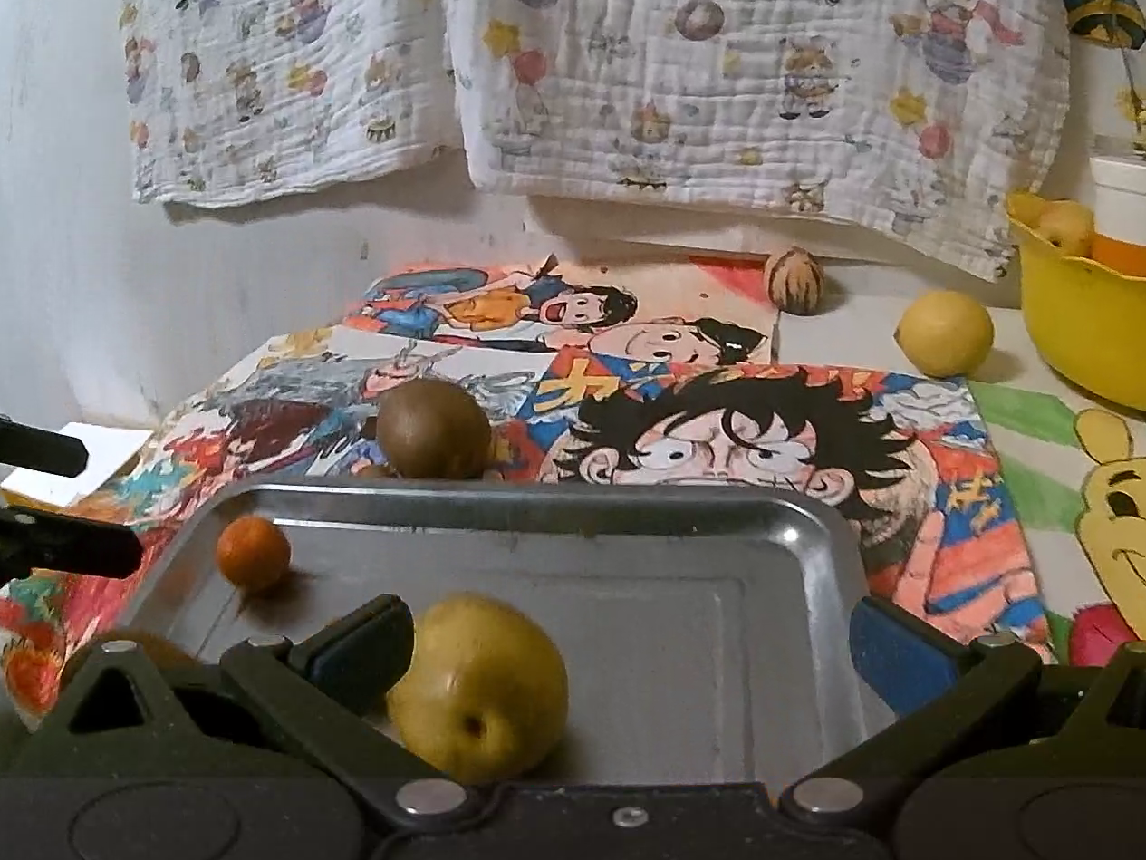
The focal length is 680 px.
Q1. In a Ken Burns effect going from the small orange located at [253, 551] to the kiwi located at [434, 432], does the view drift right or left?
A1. right

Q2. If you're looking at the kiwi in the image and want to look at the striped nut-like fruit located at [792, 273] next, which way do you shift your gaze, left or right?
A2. right

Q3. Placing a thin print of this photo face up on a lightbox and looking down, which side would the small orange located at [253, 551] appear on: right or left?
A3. left

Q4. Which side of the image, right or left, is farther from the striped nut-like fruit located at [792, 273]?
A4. left

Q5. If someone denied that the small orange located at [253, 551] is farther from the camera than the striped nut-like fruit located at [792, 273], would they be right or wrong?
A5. right

